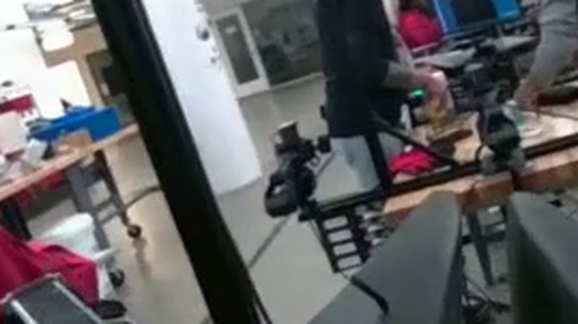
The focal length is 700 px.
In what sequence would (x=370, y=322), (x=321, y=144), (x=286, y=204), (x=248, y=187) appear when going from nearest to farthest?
(x=370, y=322) < (x=286, y=204) < (x=321, y=144) < (x=248, y=187)

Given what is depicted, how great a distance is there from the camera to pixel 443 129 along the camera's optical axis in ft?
7.804

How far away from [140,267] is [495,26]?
308.1cm

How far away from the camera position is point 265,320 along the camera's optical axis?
0.736 meters

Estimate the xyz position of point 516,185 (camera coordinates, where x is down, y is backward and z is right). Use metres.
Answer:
(0.066, -1.825, 0.613)

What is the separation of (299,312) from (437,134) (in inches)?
58.96

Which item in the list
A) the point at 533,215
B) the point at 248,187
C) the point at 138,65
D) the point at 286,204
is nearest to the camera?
the point at 533,215

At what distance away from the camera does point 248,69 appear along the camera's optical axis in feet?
19.524

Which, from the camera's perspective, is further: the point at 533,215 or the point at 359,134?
the point at 359,134

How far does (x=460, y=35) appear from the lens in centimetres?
330.9

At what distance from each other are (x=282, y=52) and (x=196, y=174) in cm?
523.4

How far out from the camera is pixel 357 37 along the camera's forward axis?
215.8cm

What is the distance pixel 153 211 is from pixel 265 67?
147.8 cm

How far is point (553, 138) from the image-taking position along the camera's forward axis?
1901mm

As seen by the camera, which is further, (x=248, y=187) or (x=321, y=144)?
(x=248, y=187)

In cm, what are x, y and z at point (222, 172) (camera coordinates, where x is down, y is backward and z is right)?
(7.6, -592.5, -51.1)

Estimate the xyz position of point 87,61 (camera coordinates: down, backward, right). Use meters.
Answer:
(-0.847, -6.121, -1.623)

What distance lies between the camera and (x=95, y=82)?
6.162 metres

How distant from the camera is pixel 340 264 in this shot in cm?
215.0

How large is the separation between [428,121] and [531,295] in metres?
2.523

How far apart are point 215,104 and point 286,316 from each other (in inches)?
104.63

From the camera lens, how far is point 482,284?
284.7 centimetres

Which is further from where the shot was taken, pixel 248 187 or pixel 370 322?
pixel 248 187
